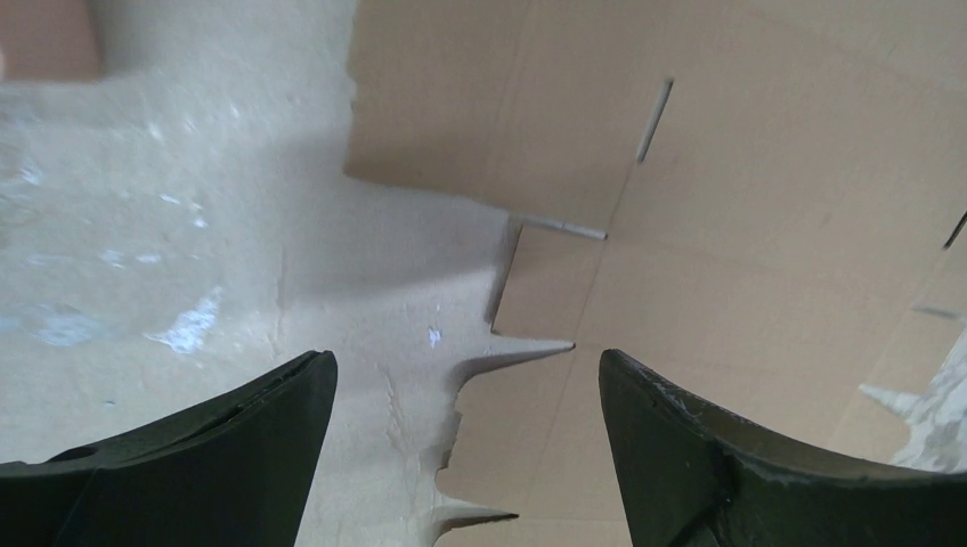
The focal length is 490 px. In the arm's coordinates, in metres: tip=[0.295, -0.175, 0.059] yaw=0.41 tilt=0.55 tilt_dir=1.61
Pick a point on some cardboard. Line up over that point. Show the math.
Cardboard: at (770, 279)
Spot straight below the gripper: (444, 306)
Offset right in the image ≈ 0.147 m
Offset up in the image ≈ 0.002 m
Image right, in the arm's axes = (cos(yaw), sin(yaw)) = (cos(0.41), sin(0.41)) = (0.917, 0.399)
Image up, in the arm's axes = (-sin(yaw), cos(yaw)) = (-0.399, 0.917)
Move = offset right × image right + offset up × image up = 0.147 × (0.917, 0.399) + 0.002 × (-0.399, 0.917) = (0.134, 0.060) m
Goal = tip + move = (0.295, -0.175) + (0.134, 0.060) = (0.429, -0.115) m
Distance to move = √(0.134² + 0.060²) = 0.147 m
Lined up before the move (within 0.02 m)? 0.147 ≥ 0.02, so no
